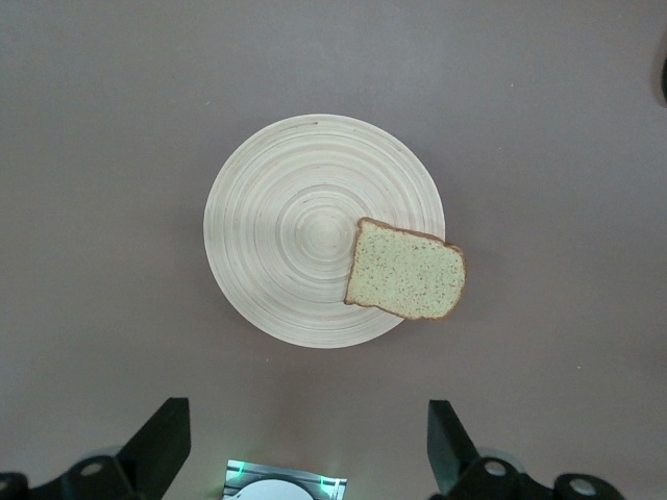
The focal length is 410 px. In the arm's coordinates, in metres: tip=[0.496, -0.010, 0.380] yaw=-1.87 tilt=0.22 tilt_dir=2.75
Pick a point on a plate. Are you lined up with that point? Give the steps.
Plate: at (290, 195)
Going straight down, the gripper lands at: (334, 213)
Error right in the image ≈ -0.056 m
Error up in the image ≈ 0.026 m
Image right, in the arm's axes = (cos(yaw), sin(yaw)) = (cos(-1.87), sin(-1.87)) = (-0.295, -0.956)
Image up, in the arm's axes = (-sin(yaw), cos(yaw)) = (0.956, -0.295)
Move = error right × image right + error up × image up = -0.056 × (-0.295, -0.956) + 0.026 × (0.956, -0.295) = (0.041, 0.046) m
Target = tip + move = (0.496, -0.010) + (0.041, 0.046) = (0.537, 0.036) m
Distance to move = √(0.041² + 0.046²) = 0.062 m
Lined up (within 0.02 m)? 0.062 ≥ 0.02, so no
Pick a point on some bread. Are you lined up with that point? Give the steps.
Bread: at (409, 273)
Going straight down, the gripper lands at: (334, 213)
Error right in the image ≈ 0.093 m
Error up in the image ≈ -0.068 m
Image right, in the arm's axes = (cos(yaw), sin(yaw)) = (cos(-1.87), sin(-1.87)) = (-0.295, -0.956)
Image up, in the arm's axes = (-sin(yaw), cos(yaw)) = (0.956, -0.295)
Move = error right × image right + error up × image up = 0.093 × (-0.295, -0.956) + (-0.068) × (0.956, -0.295) = (-0.092, -0.069) m
Target = tip + move = (0.496, -0.010) + (-0.092, -0.069) = (0.404, -0.079) m
Distance to move = √((-0.092)² + (-0.069)²) = 0.115 m
Lined up (within 0.02 m)? 0.115 ≥ 0.02, so no
